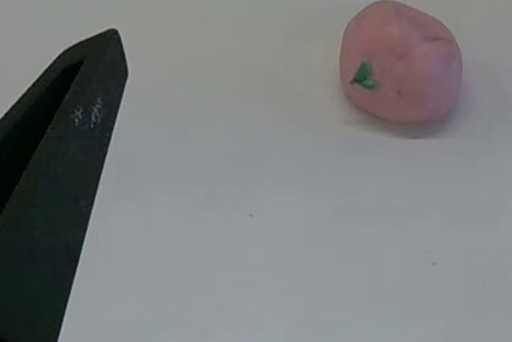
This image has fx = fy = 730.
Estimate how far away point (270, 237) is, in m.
0.294
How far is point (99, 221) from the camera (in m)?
0.301
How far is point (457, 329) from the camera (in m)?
0.263
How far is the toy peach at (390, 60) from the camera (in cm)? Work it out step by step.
Actual span ≈ 5.6 cm
Opposite edges: (342, 44), (461, 84)
Span in the image = sqrt((461 - 342)^2 + (84 - 44)^2) = 126 px
Distance from the camera = focal length * actual span / span in the image = 730 * 5.6 / 126 = 32.4 cm
